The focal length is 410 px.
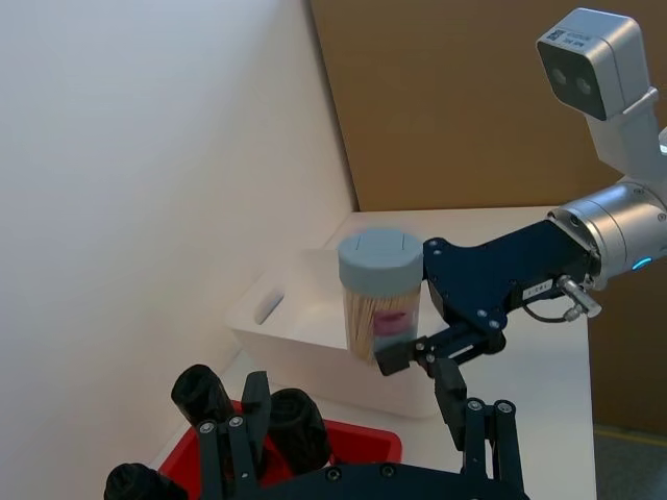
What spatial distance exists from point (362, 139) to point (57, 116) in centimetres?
62.5

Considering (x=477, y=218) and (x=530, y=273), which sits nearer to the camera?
(x=530, y=273)

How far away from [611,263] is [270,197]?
578 mm

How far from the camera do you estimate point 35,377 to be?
1.325 ft

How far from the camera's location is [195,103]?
1.929ft

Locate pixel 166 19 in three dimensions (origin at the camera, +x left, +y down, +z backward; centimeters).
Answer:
(22.4, -29.7, -53.8)

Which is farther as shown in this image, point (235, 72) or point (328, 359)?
point (235, 72)

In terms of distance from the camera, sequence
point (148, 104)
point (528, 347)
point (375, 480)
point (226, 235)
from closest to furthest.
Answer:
point (375, 480) → point (148, 104) → point (528, 347) → point (226, 235)

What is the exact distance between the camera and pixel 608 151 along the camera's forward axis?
0.797 feet

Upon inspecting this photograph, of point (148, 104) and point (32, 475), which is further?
point (148, 104)

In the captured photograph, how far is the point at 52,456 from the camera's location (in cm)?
41.8

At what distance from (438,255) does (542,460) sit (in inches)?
11.63

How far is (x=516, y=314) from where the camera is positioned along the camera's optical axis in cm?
61.9

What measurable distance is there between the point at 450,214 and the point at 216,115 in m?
0.538

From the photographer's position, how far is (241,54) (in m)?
0.671

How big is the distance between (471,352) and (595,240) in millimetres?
107

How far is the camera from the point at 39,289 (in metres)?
0.407

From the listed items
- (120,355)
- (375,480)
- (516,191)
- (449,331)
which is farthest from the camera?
(516,191)

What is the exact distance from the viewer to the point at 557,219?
28.3cm

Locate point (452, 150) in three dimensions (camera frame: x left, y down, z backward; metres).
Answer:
(-0.247, -0.196, -0.861)

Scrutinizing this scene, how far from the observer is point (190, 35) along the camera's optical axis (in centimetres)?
57.5

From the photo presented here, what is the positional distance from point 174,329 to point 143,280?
0.086 metres

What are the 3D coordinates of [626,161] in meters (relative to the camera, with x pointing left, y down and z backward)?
(-0.170, -0.048, -0.237)
